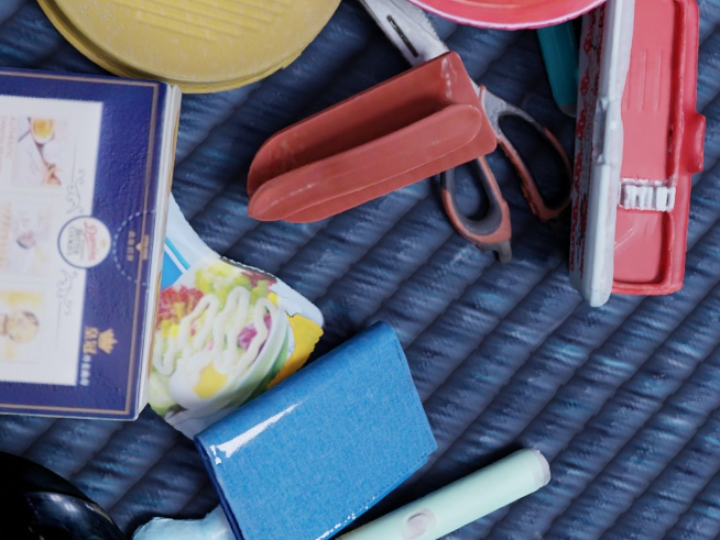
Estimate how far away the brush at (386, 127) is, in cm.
57.8
